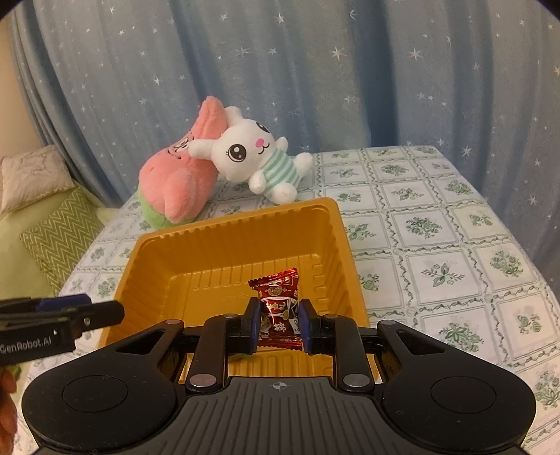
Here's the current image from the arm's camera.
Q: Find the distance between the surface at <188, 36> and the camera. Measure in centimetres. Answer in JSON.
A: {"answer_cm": 56.6}
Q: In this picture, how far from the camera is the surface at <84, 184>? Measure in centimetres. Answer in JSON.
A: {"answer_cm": 107.3}
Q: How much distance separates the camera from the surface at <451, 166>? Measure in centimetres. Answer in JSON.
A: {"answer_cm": 42.9}
